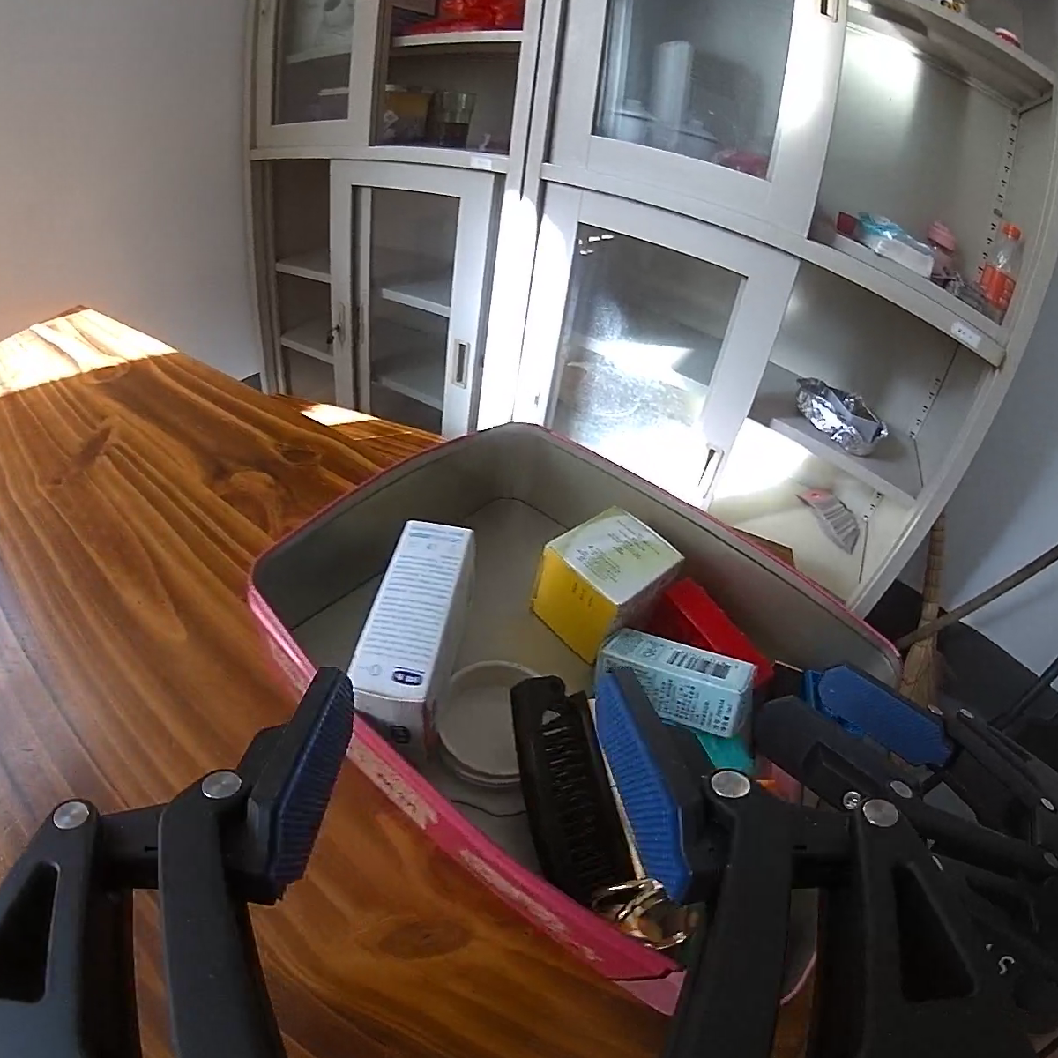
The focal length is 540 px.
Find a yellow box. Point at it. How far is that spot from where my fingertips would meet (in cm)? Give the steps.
Where the fingertips would meet: at (468, 680), depth ~ 13.1 cm
Yellow box: at (592, 577), depth ~ 22.5 cm
Ahead = object depth - fingertip depth = 22.5 - 13.1 = 9.4 cm
Right of the fingertips ~ 5.2 cm
Down from the fingertips ~ -1.9 cm
Total distance = sqrt(ahead**2 + right**2 + down**2) = sqrt(9.4**2 + 5.2**2 + (-1.9)**2) = 10.9 cm
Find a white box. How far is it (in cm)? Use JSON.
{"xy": [418, 621], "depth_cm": 16.8}
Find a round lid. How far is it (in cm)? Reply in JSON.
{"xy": [479, 726], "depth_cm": 19.9}
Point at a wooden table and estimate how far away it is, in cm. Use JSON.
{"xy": [37, 569], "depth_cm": 25.0}
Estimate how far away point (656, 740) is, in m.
0.090
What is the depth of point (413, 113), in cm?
91.5
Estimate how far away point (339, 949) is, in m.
0.147
